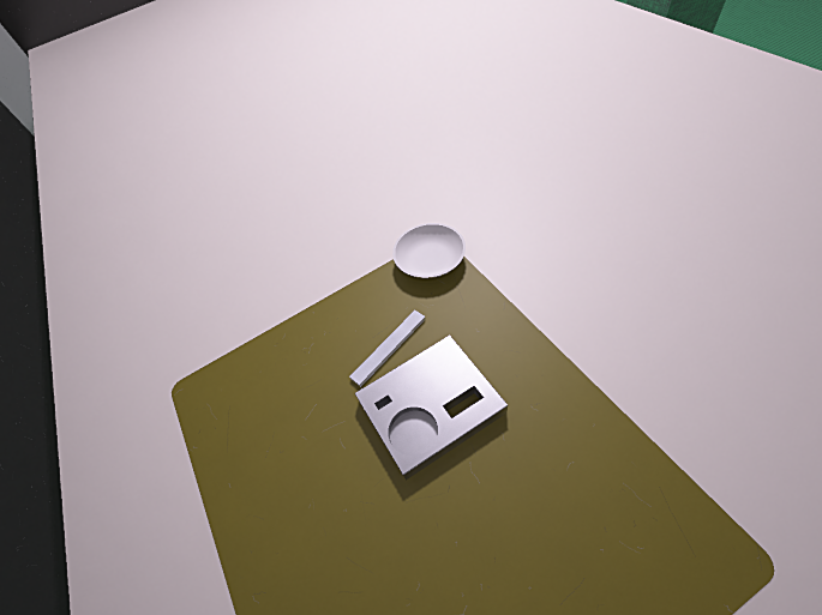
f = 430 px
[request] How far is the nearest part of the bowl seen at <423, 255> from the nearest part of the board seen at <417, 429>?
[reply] 8.0 cm
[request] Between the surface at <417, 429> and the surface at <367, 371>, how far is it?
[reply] 8.4 cm
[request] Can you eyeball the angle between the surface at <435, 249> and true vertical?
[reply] 89 deg
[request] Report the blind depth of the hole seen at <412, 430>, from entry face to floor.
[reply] 0.9 cm
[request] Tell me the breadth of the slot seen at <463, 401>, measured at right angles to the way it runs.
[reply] 1.5 cm
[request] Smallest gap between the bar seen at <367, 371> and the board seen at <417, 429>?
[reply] 1.3 cm
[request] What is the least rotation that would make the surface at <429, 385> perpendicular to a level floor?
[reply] 90 deg
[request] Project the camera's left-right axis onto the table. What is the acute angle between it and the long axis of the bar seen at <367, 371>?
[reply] 49 deg
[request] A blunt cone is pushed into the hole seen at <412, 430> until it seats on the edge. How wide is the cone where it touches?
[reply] 4.6 cm
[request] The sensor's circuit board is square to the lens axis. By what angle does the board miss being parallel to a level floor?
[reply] 36 deg
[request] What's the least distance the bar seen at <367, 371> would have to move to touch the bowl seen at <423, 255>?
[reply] 3.9 cm
